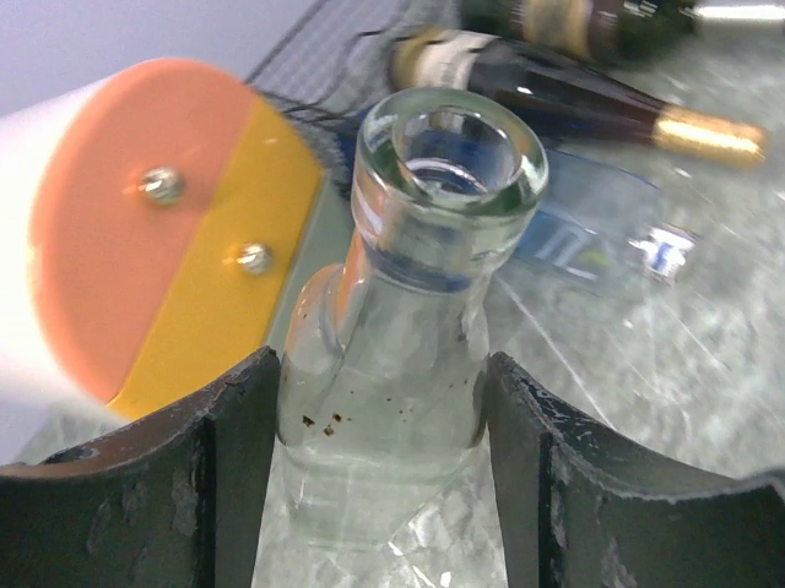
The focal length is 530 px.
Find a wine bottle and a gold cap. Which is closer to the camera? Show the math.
Wine bottle: at (567, 98), depth ≈ 39.8 cm
Gold cap: at (697, 134), depth ≈ 34.9 cm
Depths: 34.9 < 39.8
Closer to the camera: gold cap
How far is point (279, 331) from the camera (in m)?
0.366
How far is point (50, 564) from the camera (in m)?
0.054
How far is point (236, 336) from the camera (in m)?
0.334
